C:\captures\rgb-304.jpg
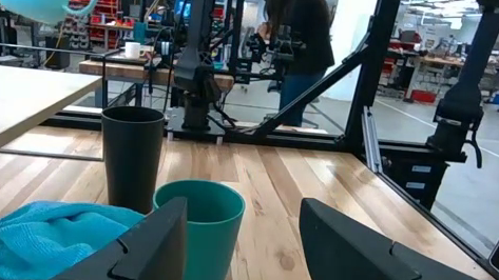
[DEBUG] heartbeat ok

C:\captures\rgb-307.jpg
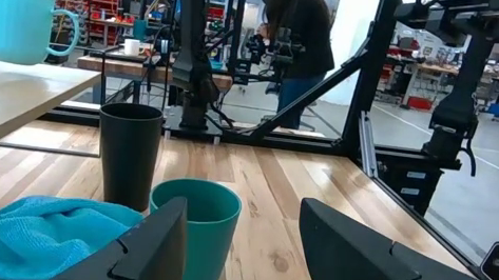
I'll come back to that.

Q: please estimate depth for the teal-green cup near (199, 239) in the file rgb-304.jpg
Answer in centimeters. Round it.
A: 26
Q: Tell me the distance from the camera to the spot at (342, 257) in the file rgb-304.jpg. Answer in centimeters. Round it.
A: 8
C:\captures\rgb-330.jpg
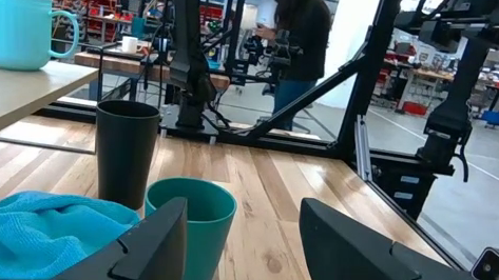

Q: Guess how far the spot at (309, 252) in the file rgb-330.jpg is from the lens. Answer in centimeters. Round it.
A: 10
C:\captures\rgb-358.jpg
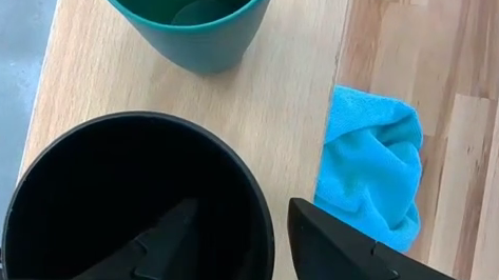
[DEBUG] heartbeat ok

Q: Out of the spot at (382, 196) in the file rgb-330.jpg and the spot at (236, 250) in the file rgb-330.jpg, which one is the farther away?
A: spot at (382, 196) in the file rgb-330.jpg
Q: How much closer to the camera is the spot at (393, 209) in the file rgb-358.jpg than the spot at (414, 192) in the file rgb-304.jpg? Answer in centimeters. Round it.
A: 53
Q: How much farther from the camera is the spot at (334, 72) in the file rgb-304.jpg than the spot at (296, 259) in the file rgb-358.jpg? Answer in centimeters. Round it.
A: 66
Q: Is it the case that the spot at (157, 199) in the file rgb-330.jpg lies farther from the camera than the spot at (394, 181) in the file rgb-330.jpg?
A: No.
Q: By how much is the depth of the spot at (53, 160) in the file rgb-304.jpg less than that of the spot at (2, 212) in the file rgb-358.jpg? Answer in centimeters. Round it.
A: 49
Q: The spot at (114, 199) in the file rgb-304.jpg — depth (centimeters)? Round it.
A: 42
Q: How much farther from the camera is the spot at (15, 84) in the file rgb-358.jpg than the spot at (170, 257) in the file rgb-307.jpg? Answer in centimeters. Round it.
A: 99
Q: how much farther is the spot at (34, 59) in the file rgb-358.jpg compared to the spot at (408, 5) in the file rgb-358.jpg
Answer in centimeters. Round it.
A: 69
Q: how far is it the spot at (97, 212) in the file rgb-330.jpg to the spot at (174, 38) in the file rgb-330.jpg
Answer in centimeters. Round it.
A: 47
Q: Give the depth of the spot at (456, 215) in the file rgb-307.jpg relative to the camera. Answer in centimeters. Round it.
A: 272
